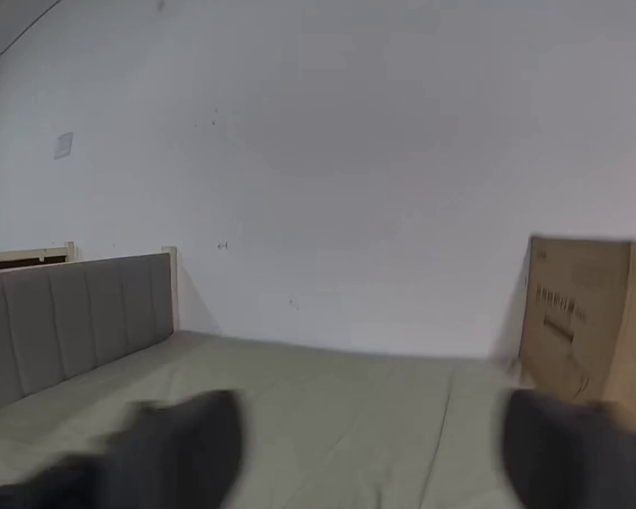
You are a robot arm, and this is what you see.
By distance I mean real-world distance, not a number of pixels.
Measure the straight-line distance from the point at x=473, y=332 to the point at x=512, y=3. 150.1 centimetres
Measure the straight-line distance from the point at x=599, y=157 to the point at x=318, y=405. 142.8 centimetres
Measure the straight-line distance from the point at x=270, y=0 to the point at x=442, y=497. 192.0 centimetres
Compute the depth of the point at x=442, y=497 in camera coordinates. 43.0 centimetres
Along the viewing direction, how far away is the point at x=473, y=332? 110.8 centimetres
Seen from the camera, which is farther off, the point at x=512, y=3 or the point at x=270, y=0? The point at x=270, y=0
Camera-to-point at x=318, y=405 range? 80.0 centimetres
Please tell me the depth of the point at x=599, y=157 as seen from the camera. 90.3 centimetres
